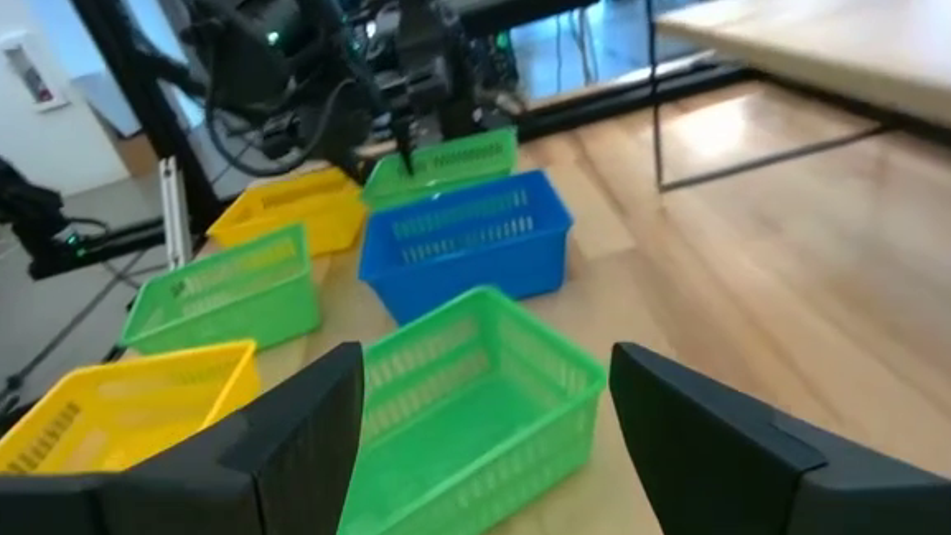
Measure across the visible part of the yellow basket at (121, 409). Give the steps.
Actual span: about 14.6 cm
Edge pixels: (6, 435), (258, 392)
Span in pixels = sqrt((258 - 6)^2 + (435 - 392)^2) = 256 px
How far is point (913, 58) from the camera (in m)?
0.210
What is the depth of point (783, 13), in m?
0.316
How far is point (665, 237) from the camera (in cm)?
41.9
